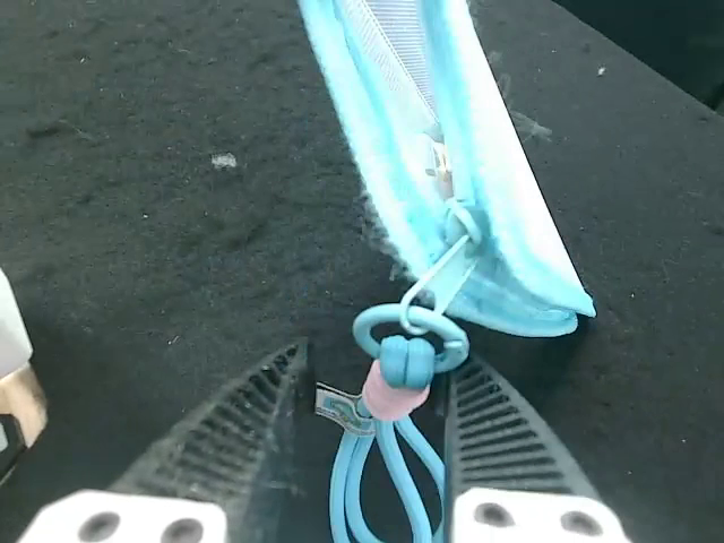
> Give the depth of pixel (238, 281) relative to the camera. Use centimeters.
23.7
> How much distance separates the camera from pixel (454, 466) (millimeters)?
88
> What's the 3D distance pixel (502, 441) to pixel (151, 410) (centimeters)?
15.1
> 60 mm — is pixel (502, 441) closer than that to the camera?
Nope
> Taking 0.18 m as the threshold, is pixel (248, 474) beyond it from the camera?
Nope
